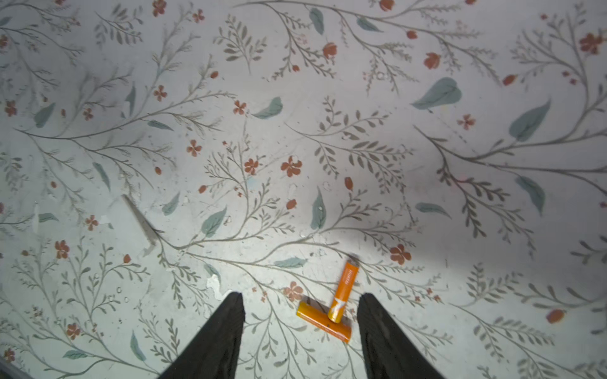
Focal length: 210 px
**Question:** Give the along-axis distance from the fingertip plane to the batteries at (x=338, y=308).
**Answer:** 4.1 cm

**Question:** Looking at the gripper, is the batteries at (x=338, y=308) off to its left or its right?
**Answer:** right

